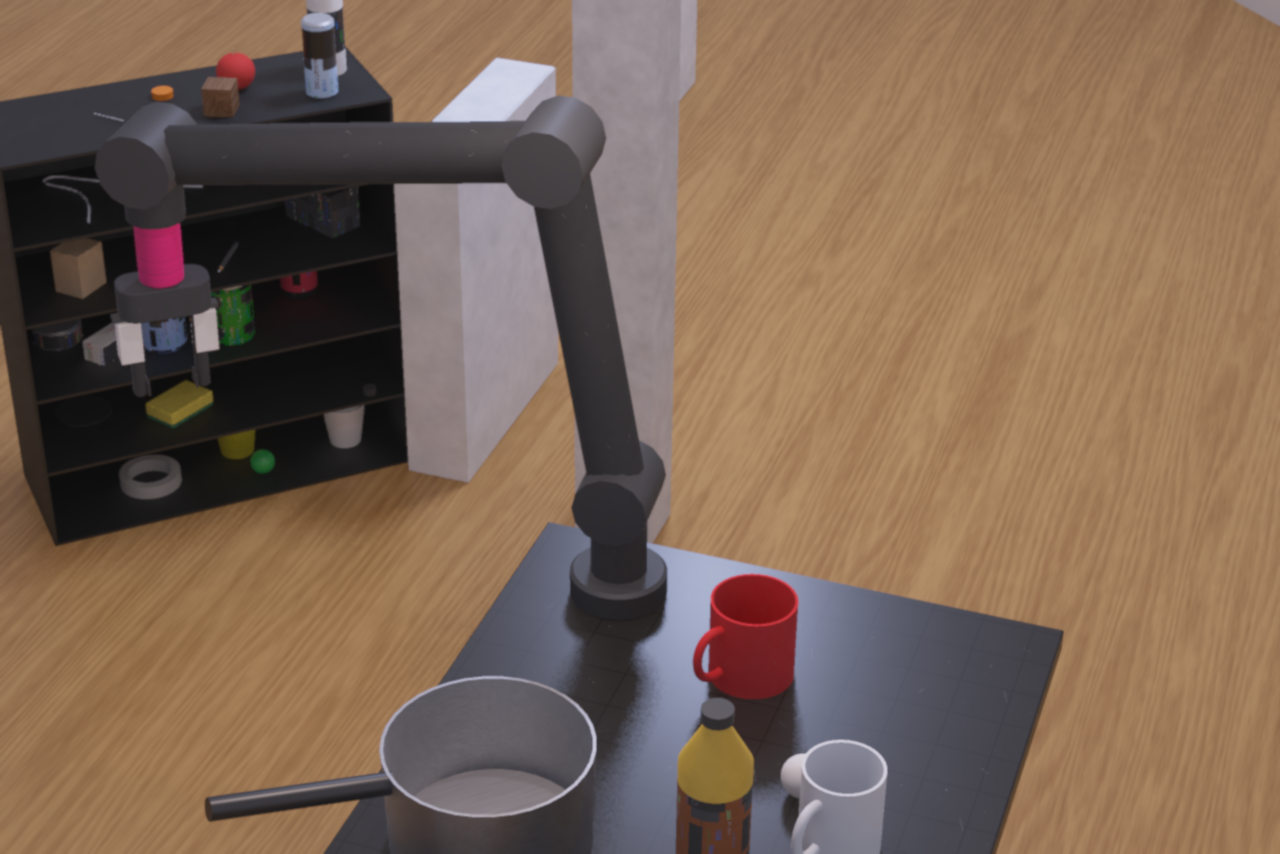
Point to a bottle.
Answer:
(714, 786)

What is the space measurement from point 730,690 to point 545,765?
0.231 m

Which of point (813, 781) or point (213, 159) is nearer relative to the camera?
point (813, 781)

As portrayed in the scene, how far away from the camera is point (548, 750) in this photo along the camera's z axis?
224.7cm

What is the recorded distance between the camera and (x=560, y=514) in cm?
409.7

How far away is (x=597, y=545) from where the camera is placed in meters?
2.473

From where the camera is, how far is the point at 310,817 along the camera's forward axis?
3.422 meters

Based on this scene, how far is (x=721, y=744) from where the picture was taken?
6.741ft

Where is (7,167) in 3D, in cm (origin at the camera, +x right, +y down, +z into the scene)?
(-98.8, -40.5, 361.9)

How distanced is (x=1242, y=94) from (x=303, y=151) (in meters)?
3.844

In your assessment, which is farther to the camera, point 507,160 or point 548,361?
point 548,361

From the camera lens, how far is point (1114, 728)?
11.859 feet

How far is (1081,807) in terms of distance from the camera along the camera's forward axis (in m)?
3.459

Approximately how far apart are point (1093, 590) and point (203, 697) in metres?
1.488

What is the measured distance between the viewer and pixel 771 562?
13.060ft

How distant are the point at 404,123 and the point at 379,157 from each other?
0.142ft

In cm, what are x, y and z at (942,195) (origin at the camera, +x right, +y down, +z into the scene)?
(67.6, -51.7, 517.6)

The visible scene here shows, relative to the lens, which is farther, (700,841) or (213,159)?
(213,159)
